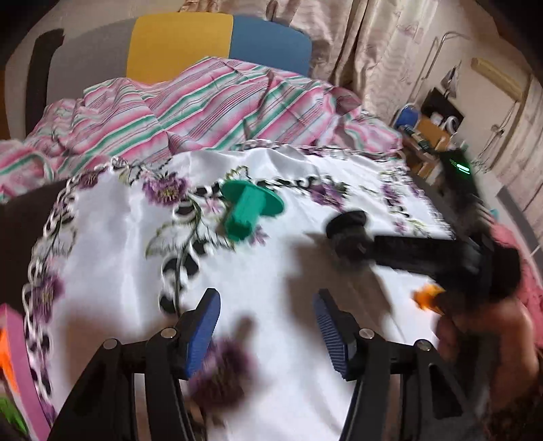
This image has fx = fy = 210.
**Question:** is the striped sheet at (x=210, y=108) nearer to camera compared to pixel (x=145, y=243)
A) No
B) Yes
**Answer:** A) No

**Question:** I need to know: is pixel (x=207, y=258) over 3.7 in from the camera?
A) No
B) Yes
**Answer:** B) Yes

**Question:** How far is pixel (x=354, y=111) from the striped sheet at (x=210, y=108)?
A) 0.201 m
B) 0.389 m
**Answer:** B) 0.389 m

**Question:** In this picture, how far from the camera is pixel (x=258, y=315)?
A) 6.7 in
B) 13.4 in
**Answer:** A) 6.7 in

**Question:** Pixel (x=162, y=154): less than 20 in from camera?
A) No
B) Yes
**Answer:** B) Yes

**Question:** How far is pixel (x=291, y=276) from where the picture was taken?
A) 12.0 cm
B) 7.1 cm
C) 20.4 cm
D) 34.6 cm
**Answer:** C) 20.4 cm

